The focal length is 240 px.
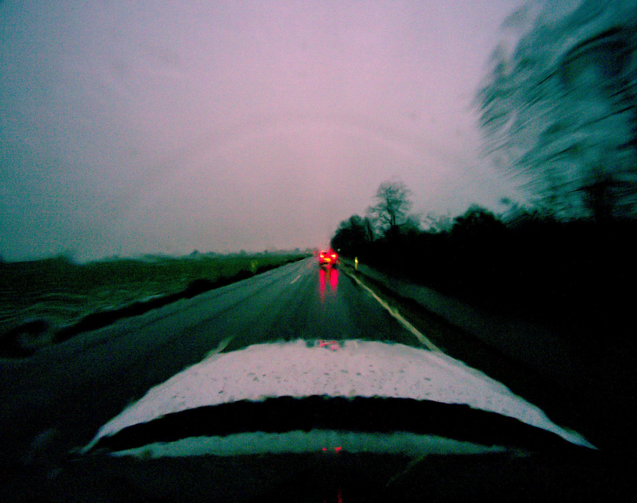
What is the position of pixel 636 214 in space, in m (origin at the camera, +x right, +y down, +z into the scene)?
(6.78, -0.76, 5.15)

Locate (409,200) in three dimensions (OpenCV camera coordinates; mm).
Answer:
(13545, -7685, 37177)

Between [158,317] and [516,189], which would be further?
[516,189]

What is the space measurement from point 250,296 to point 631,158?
36.8ft

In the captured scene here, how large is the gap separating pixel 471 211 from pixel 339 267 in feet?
132

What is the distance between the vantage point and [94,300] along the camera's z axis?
14416mm

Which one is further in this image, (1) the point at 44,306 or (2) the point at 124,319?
(1) the point at 44,306

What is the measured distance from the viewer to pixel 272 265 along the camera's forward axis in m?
29.2

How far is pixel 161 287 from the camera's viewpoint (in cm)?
1951

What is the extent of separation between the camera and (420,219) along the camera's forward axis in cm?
3342

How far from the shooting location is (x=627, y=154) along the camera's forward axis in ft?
16.9

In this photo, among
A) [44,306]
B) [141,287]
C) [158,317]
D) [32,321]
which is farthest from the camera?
[141,287]

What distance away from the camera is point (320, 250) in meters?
22.7

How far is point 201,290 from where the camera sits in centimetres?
1121

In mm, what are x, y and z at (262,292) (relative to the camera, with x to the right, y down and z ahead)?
(-2411, 1651, 9426)

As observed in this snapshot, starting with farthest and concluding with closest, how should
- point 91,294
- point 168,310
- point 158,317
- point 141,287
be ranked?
point 141,287, point 91,294, point 168,310, point 158,317

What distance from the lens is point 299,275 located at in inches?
621

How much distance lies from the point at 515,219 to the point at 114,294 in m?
33.4

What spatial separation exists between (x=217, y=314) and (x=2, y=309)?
50.8 ft

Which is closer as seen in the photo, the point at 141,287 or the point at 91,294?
the point at 91,294

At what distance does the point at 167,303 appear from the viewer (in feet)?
28.4

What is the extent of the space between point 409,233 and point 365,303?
99.2 feet

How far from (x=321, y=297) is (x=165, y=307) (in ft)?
16.3
